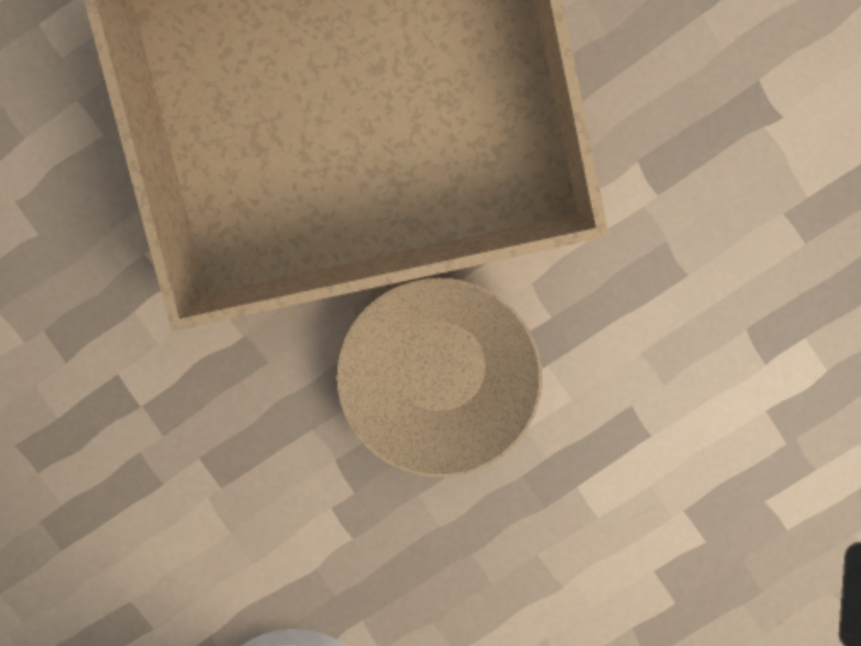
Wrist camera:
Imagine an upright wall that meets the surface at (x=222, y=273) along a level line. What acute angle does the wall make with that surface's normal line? 0 degrees
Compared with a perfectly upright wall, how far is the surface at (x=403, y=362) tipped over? 89 degrees
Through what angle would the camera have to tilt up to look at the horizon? 77 degrees
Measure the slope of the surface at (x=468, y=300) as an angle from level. 45 degrees
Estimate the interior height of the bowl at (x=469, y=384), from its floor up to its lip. 2.3 cm
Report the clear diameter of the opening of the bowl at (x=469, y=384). 9.1 cm
